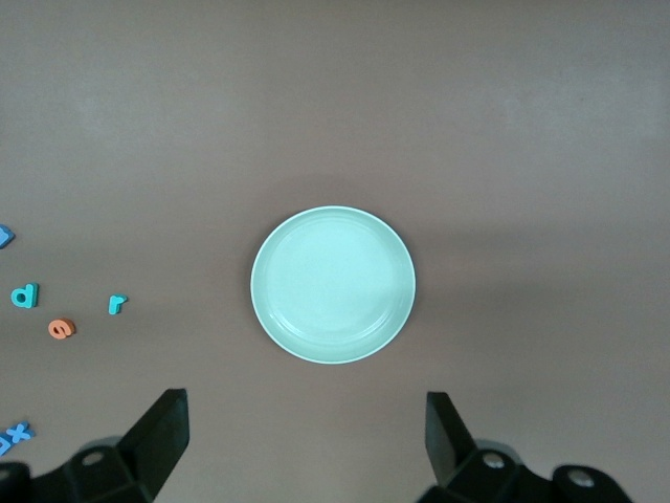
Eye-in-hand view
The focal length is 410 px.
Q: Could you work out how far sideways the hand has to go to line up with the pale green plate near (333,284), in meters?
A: right by 0.009 metres
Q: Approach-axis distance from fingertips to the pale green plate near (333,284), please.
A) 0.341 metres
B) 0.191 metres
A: A
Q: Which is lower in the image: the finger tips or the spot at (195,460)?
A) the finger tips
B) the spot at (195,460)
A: B
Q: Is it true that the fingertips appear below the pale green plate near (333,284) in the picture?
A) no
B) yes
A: B
